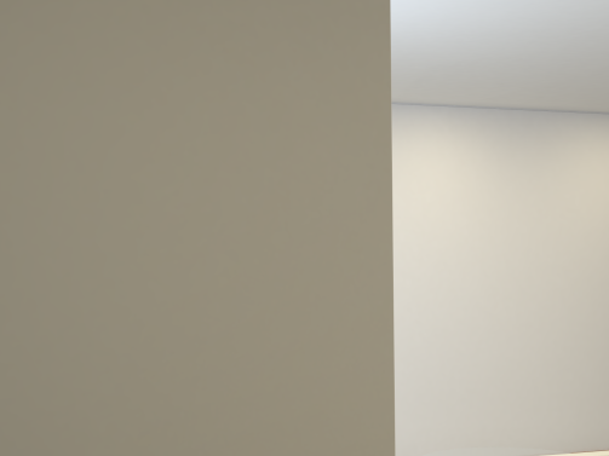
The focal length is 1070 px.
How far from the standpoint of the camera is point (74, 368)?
98.9 inches

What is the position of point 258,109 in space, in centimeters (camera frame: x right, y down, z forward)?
(-11, -30, 268)

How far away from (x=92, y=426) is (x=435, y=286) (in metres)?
6.92

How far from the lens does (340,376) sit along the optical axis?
8.94 ft

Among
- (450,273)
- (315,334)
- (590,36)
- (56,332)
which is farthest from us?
(450,273)

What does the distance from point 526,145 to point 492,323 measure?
5.33 ft

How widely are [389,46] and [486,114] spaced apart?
6825 millimetres

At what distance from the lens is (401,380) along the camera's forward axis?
910 centimetres

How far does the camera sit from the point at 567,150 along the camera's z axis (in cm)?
973

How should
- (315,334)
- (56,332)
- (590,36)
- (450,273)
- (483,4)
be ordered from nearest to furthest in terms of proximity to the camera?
(56,332)
(315,334)
(483,4)
(590,36)
(450,273)

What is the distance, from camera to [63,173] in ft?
8.28

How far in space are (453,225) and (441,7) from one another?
3689mm

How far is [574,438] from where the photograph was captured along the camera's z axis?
9.63m

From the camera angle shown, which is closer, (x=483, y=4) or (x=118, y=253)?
(x=118, y=253)

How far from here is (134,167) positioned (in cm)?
258

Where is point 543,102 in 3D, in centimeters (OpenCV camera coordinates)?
(205, -108, 923)

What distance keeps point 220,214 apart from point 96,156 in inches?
13.1

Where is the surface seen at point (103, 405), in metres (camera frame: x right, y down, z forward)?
(-0.47, 0.42, 2.53)

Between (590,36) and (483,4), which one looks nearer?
(483,4)

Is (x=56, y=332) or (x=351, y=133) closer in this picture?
(x=56, y=332)

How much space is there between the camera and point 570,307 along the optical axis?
31.7 ft

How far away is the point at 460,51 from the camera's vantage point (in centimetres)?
705

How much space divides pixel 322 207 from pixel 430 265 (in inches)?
260
